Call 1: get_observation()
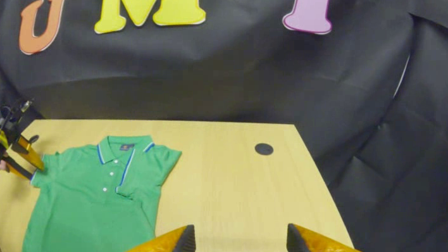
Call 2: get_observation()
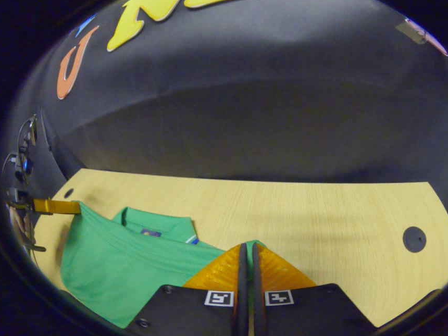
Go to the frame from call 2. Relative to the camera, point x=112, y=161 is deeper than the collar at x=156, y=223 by 158 millimetres.
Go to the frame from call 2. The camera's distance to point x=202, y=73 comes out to 193 millimetres.
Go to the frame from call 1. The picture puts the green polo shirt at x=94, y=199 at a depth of 366 millimetres.
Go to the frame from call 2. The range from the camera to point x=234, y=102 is 210 millimetres.
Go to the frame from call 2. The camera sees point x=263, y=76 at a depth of 174 millimetres.
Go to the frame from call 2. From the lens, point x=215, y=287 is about 71 millimetres away.
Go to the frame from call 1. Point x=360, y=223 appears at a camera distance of 644 millimetres.
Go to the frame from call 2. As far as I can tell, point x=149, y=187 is 335 millimetres from the camera.
